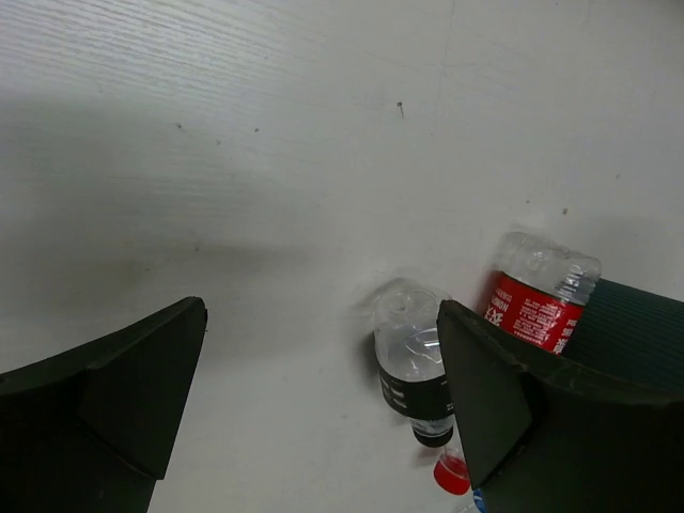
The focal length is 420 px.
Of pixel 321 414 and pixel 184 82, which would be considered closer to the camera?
pixel 184 82

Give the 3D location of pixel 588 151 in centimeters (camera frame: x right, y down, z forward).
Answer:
(21.4, -9.2, 34.9)

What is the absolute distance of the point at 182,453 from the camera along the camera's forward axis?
25.8 centimetres

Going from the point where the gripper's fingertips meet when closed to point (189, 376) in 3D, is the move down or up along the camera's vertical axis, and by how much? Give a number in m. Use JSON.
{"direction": "down", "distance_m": 0.022}

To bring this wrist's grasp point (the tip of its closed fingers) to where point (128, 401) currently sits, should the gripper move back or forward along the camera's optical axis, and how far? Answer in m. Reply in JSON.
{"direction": "back", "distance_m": 0.051}

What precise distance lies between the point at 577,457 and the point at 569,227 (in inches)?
14.25

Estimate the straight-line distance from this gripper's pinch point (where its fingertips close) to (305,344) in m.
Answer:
0.132

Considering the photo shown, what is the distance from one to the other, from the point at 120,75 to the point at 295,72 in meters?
0.081

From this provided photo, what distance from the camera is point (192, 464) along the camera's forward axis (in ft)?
0.869

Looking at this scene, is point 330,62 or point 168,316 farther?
point 330,62

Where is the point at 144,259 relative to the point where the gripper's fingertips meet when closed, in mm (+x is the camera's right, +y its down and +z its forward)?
(-88, -17, 57)

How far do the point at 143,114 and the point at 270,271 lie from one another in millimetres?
104

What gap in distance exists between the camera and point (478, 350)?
0.105 m

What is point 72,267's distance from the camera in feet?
0.631

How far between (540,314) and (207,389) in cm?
24.0

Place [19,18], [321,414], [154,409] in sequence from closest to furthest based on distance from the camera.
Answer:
[154,409]
[19,18]
[321,414]

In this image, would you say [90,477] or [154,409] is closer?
[90,477]

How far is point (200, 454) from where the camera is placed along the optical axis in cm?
26.5

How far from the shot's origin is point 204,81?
0.192 m

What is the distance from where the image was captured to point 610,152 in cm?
36.5

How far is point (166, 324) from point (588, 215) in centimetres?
39.0

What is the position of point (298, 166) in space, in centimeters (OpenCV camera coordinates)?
(-1.9, -5.2, 22.9)

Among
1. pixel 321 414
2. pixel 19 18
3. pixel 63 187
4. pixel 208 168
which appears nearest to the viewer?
pixel 19 18

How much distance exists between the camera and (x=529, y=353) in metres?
0.093

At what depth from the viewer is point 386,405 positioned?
338mm

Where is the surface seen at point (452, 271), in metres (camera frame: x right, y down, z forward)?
(0.090, 0.009, 0.319)

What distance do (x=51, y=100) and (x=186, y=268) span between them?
0.093 meters
